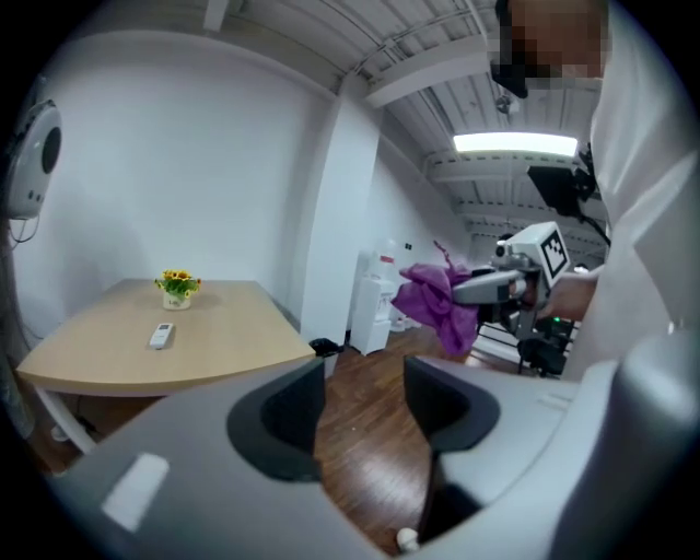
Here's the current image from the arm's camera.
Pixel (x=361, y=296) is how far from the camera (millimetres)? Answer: 1631
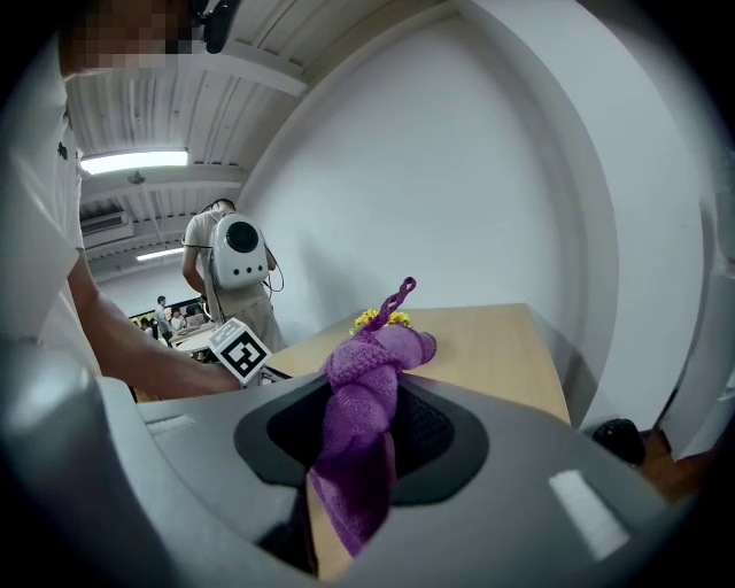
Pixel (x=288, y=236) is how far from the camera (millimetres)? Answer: 1548
